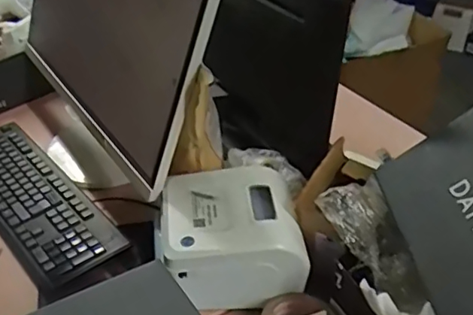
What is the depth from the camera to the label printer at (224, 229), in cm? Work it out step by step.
Edges: (156, 246), (306, 246)
Physical size across the line of sight: about 21.4 cm
Size in the image = 306 - 156 = 150 px
Focal length: about 550 px
Depth = focal length * physical size / size in the image = 550 * 21.4 / 150 = 78.5 cm
